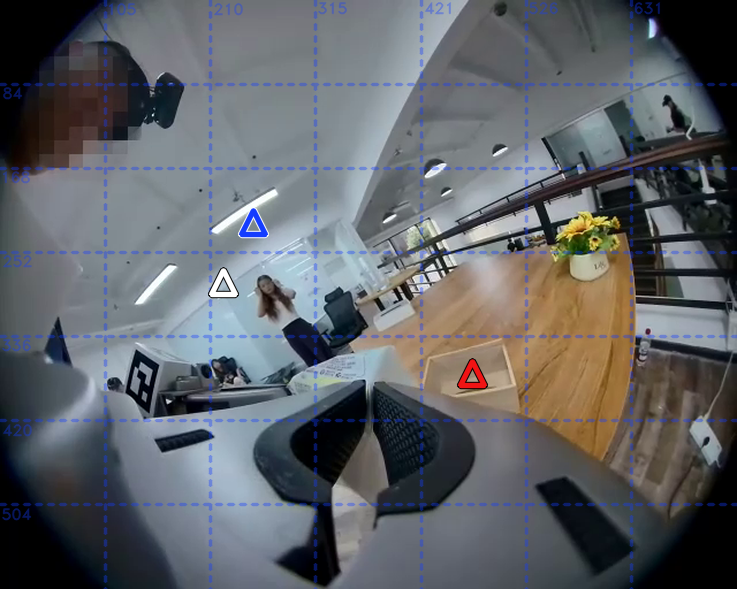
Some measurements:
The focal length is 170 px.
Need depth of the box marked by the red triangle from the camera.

About 0.31 metres from the camera.

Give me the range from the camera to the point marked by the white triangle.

Maybe 2.99 metres.

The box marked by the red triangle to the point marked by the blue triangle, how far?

4.10 metres or so.

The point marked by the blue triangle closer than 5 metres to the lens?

yes

